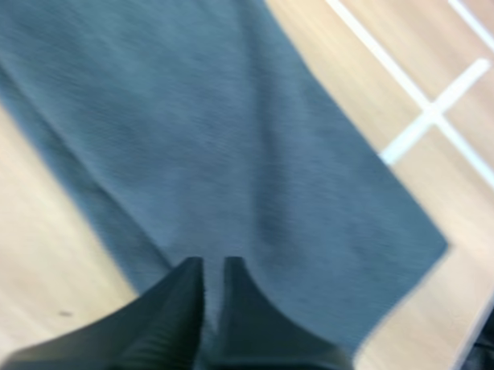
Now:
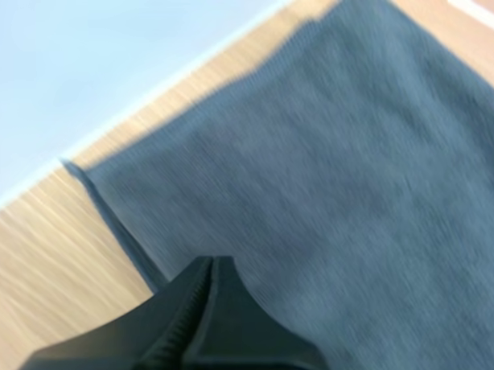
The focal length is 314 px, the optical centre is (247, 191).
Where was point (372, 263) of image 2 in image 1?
[133, 70]
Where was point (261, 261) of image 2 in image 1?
[45, 46]
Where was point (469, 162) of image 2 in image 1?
[233, 34]
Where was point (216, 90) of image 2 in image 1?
out of view
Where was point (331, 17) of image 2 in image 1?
out of view
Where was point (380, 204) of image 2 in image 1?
[155, 39]
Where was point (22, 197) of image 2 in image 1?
out of view
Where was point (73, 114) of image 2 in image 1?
out of view
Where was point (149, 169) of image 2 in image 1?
out of view
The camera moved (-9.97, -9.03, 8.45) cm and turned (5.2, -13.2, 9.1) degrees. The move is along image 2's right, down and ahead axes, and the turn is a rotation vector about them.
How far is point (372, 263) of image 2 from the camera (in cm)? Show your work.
Same point in image 1: (133, 70)
Lens distortion: small
Without the rotation = (133, 70) rotated by (-5.2, 13.2, -9.1) degrees = (198, 120)
Parallax in x = 198 - 372 = -174 px
Pixels from centre = 198 - 247 = -49 px
Depth = (focal length * move right - pixels from centre * move ahead) / parallax = (314 * (-9.97) - (-49) * 8.45) / (-174) = (-3130.58 - (-414.05)) / (-174) = -2716.53 / (-174) = 15.6 cm
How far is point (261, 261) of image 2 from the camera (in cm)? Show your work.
Same point in image 1: (45, 46)
Lens distortion: small
Without the rotation = (45, 46) rotated by (-5.2, 13.2, -9.1) degrees = (125, 116)
Parallax in y = 116 - 261 = -145 px
Pixels from centre = 116 - 191 = -75 px
Depth = (focal length * move down - pixels from centre * move ahead) / parallax = (314 * (-9.03) - (-75) * 8.45) / (-145) = (-2835.42 - (-633.75)) / (-145) = -2201.67 / (-145) = 15.2 cm
